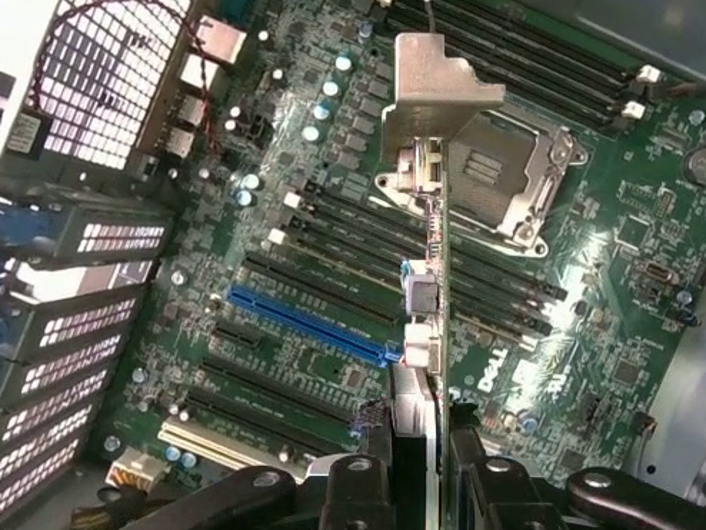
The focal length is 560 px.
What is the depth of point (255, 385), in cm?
30.8
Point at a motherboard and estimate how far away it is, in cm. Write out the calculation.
Position in the image: (598, 193)
Opposite edges: (174, 174), (671, 353)
Span in the image = √((671 - 174)² + (353 - 174)²) = 528 px
Real span ≈ 29.3 cm
Depth = focal length × real span / span in the image = 560 × 29.3 / 528 = 31.1 cm
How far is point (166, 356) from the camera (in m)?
0.310
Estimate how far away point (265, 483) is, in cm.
10.2
